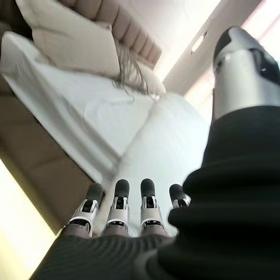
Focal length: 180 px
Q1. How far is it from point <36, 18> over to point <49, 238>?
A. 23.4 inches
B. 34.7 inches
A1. B. 34.7 inches

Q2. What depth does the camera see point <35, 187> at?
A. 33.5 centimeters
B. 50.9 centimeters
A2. B. 50.9 centimeters

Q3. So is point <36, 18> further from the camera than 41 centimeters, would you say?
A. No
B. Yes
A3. B. Yes

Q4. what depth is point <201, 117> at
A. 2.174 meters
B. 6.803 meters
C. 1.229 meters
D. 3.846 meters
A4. C. 1.229 meters

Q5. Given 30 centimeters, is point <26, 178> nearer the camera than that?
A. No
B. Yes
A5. A. No

